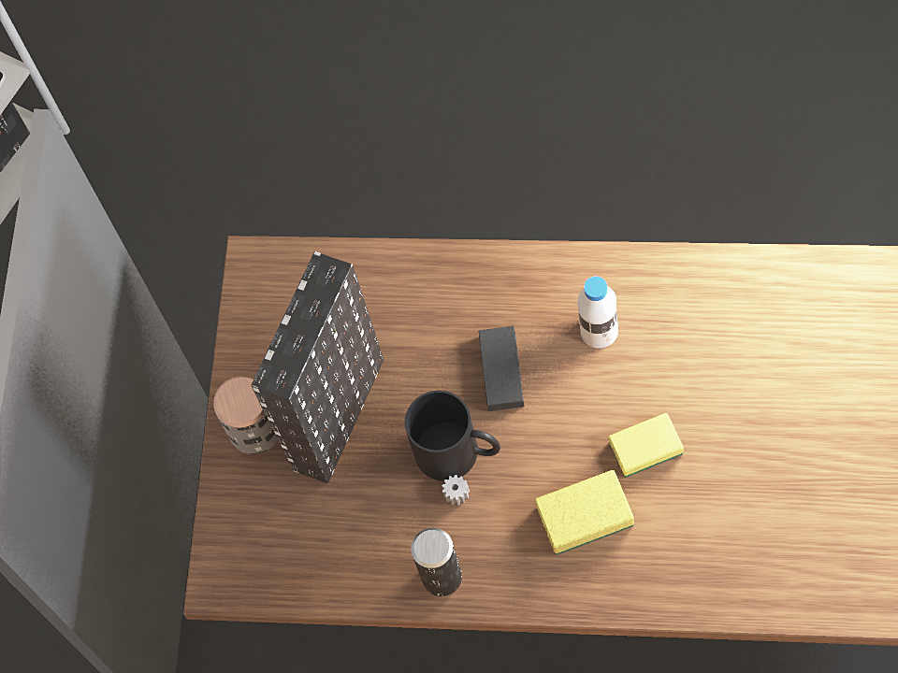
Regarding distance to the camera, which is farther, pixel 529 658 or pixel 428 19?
pixel 428 19

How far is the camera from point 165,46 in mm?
3918

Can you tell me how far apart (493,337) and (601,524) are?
30.9 cm

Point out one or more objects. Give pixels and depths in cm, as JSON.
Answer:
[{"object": "bottle", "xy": [598, 313], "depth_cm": 276.6}, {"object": "gear", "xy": [457, 486], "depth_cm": 278.7}]

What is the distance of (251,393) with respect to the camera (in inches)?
108.98

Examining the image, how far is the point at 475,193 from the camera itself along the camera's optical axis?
373.0cm

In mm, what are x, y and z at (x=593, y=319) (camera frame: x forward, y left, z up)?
(2776, -191, 23)

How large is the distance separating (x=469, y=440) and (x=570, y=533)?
178mm

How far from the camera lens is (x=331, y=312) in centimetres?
258.9

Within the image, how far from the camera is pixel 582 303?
277.0cm

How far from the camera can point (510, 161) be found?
3.750 meters

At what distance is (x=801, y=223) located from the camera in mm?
3645

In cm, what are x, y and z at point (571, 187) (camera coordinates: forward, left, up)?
(371.7, -21.6, 26.5)

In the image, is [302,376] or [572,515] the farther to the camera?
[572,515]

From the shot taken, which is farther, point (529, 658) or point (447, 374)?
point (529, 658)

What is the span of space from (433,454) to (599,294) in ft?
0.985

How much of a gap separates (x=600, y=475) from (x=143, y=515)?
813mm

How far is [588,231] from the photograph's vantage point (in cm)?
367.9
